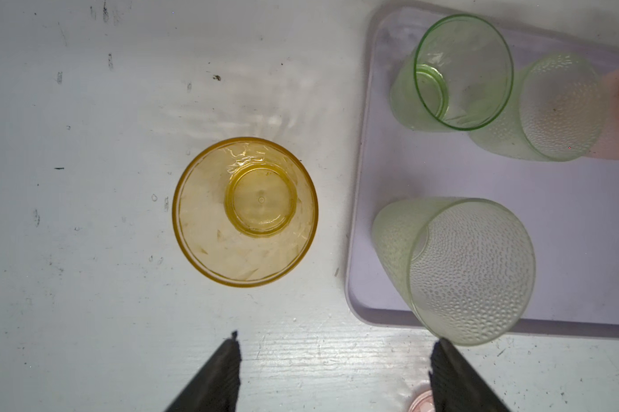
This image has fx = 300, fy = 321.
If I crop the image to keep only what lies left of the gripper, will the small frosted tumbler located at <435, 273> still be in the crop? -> no
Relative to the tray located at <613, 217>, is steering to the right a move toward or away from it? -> toward
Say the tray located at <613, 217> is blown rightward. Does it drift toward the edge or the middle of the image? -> the edge
